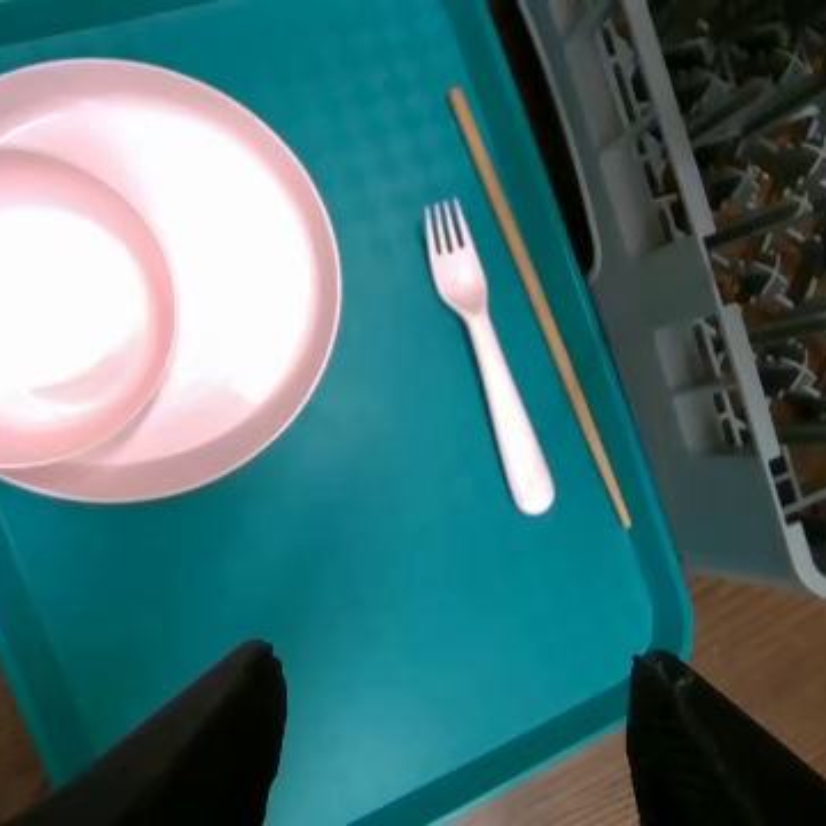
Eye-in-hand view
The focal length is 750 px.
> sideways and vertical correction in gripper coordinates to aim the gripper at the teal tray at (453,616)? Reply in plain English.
The sideways and vertical offset from the gripper's axis to the teal tray at (453,616) is 2 mm to the left and 179 mm down.
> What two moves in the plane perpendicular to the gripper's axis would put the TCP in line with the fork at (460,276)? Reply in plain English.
The in-plane displacement from the gripper axis to the fork at (460,276) amounts to 1 mm to the right and 28 mm down.
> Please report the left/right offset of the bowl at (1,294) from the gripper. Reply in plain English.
The sideways correction needed to align the end effector with the bowl at (1,294) is 190 mm to the left.
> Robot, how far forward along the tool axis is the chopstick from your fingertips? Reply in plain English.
The forward offset of the chopstick from the gripper's fingertips along the gripper's pointing direction is 332 mm.
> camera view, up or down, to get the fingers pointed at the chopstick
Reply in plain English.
Going by the hand-eye camera, the hand must shift toward the chopstick up.
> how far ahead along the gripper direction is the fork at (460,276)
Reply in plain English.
Counting only the direction the gripper points, the fork is ahead of the jaw tips by 288 mm.
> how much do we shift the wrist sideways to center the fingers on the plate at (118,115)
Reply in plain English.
Seen from the wrist camera, the plate at (118,115) is offset from the fingertips by 148 mm to the left.
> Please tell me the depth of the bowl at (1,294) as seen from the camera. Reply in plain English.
From where the picture was taken, the bowl at (1,294) is about 309 mm away.
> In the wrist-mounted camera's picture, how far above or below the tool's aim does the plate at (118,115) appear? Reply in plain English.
Aligning the fingers with the plate at (118,115), as seen in the wrist camera, takes a vertical move of 47 mm up.
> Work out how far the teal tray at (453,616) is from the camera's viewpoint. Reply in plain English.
From where the picture was taken, the teal tray is about 368 mm away.
